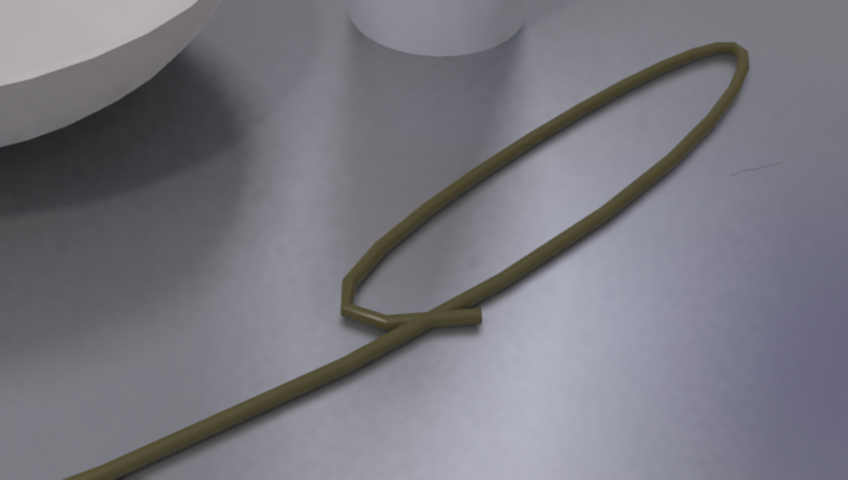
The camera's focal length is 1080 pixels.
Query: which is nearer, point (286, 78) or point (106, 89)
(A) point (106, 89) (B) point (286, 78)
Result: (A)
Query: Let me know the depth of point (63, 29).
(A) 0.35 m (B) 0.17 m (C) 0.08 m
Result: (A)
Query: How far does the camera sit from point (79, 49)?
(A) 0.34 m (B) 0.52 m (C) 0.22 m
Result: (A)
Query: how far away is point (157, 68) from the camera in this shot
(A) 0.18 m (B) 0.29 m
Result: (B)
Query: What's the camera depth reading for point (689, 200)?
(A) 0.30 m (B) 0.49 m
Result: (A)
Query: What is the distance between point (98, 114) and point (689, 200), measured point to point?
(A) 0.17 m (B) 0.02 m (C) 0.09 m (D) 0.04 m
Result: (A)
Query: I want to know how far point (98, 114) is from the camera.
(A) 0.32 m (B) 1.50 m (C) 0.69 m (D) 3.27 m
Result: (A)
